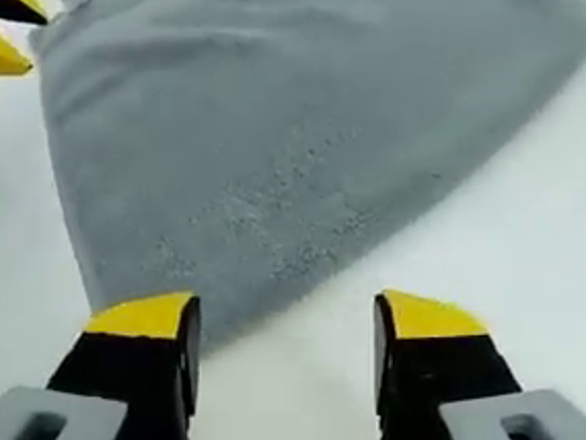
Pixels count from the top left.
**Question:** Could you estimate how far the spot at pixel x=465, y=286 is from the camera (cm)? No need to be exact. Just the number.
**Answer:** 18

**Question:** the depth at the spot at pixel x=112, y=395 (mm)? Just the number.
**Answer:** 68

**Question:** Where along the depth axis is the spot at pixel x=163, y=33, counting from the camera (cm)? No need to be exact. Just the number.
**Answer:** 31

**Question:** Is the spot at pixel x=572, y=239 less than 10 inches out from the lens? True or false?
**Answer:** true

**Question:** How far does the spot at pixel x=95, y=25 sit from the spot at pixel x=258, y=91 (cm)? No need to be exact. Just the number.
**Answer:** 20

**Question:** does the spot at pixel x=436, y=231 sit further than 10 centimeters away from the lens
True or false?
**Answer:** true

